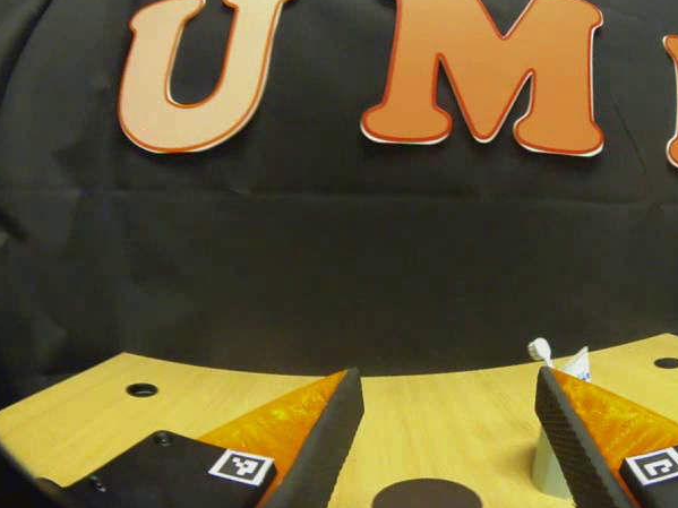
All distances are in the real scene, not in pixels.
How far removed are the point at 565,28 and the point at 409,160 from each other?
1.204 feet

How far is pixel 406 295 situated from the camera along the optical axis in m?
0.528

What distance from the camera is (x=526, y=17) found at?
1.273 feet

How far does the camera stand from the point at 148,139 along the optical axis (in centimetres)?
49.1

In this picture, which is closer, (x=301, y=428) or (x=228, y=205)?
(x=301, y=428)

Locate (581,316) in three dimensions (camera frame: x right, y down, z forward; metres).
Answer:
(0.408, 0.136, 0.518)

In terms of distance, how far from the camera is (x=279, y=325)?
0.556 metres

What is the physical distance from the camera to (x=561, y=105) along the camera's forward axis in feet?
1.379

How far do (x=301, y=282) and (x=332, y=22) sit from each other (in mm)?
433

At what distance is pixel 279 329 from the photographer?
55.8 centimetres

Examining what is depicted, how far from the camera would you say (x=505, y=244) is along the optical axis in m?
0.494

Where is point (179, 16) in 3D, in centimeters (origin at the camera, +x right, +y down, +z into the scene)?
(-31.0, -41.7, 43.9)

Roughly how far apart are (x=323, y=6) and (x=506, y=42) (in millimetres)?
286

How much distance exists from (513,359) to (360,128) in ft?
1.629

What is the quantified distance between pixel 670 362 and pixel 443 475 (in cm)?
48.2

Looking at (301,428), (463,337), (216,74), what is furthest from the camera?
(463,337)

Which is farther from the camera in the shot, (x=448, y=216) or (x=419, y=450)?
(x=448, y=216)

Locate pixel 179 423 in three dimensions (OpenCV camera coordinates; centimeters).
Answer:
(-24.2, 26.4, 42.0)

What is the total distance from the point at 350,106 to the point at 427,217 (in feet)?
0.677

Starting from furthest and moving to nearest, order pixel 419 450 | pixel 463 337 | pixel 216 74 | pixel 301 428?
pixel 463 337
pixel 216 74
pixel 419 450
pixel 301 428

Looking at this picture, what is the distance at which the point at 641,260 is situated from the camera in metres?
0.473

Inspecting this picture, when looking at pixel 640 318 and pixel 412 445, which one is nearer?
pixel 412 445

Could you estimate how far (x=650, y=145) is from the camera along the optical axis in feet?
1.362
